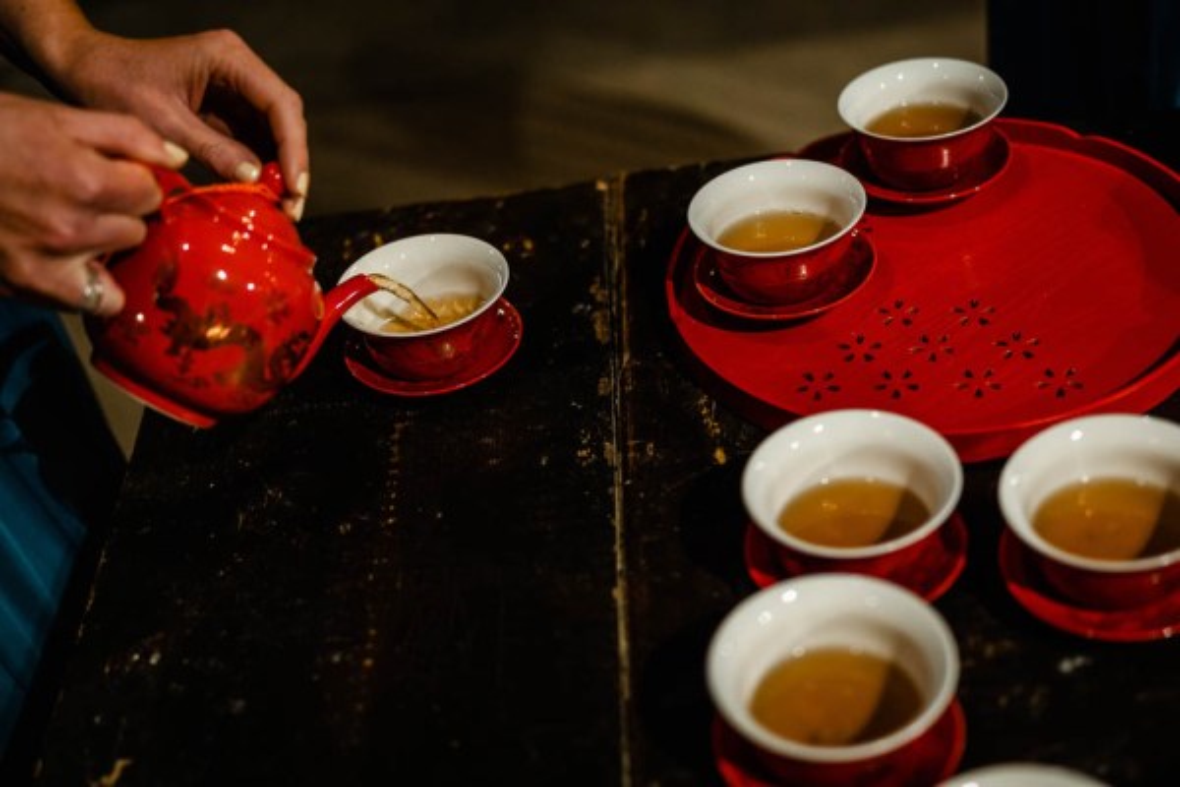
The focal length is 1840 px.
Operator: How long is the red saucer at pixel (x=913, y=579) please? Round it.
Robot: 9 centimetres
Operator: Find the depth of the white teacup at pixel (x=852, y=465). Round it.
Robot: 80 centimetres
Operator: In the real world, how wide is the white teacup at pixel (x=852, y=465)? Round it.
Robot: 9 centimetres
